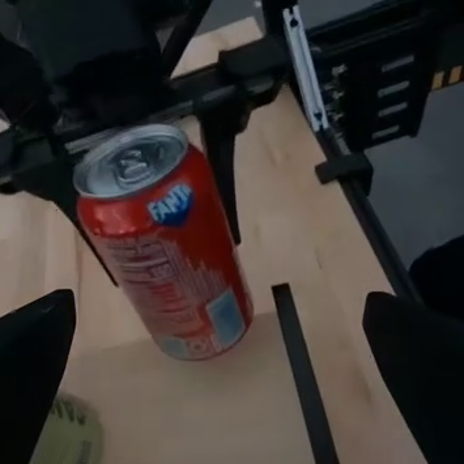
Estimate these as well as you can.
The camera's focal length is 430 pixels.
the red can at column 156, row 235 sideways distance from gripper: Left 2.3 centimeters.
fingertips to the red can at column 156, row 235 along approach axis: 7.6 centimeters.
